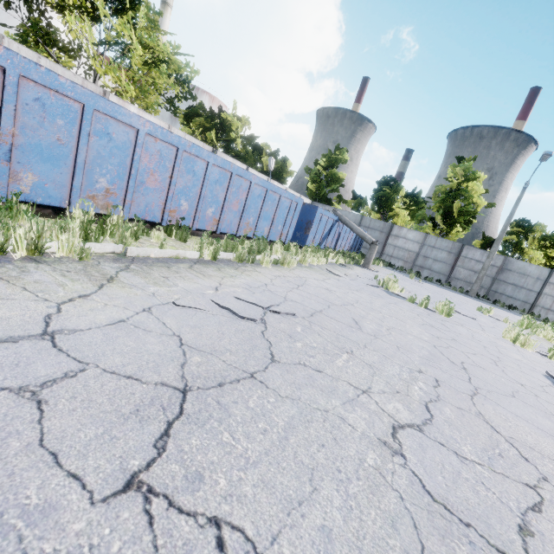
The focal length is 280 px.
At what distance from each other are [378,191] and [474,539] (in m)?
30.4

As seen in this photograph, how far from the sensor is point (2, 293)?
7.70 feet

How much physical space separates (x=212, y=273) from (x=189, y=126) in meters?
16.8

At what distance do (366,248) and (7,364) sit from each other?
27.1 meters

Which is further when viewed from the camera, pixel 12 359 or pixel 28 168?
pixel 28 168

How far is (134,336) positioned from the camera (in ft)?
7.77

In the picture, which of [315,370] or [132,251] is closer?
[315,370]

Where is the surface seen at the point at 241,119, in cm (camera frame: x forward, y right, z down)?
(1881, -238, -1073)

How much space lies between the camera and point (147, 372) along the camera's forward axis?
1.99m

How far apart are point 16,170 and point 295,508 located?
19.1ft

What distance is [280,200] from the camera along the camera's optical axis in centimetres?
1083

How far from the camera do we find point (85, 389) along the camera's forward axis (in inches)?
65.9

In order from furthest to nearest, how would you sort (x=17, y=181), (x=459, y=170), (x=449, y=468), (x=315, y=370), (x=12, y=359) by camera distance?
(x=459, y=170) > (x=17, y=181) > (x=315, y=370) > (x=449, y=468) > (x=12, y=359)

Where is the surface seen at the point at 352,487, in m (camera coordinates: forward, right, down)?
(1.61, 0.44, 1.23)

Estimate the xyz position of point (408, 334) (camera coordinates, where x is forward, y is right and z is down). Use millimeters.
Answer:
(5188, 2456, 1078)

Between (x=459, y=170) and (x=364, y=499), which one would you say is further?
(x=459, y=170)

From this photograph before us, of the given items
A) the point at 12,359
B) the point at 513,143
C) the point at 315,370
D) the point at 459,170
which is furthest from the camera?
the point at 513,143

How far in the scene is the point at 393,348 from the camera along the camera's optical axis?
4.18 metres

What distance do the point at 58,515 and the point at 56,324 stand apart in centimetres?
154

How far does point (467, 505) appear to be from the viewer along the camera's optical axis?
1.75 metres

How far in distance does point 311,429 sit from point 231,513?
0.82m

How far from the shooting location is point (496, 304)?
21250 mm

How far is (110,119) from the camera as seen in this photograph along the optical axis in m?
5.10
